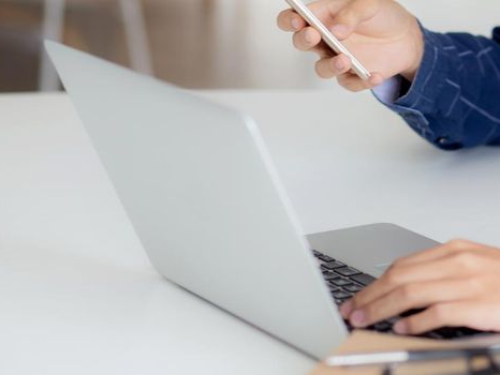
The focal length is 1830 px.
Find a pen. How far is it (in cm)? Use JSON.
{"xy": [398, 356], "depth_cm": 110.4}
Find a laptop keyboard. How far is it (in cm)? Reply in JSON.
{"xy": [356, 282], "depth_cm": 131.4}
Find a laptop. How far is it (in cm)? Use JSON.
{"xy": [230, 209], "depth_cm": 116.8}
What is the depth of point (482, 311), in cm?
119.5
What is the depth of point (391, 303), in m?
1.20
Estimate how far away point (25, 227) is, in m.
1.46
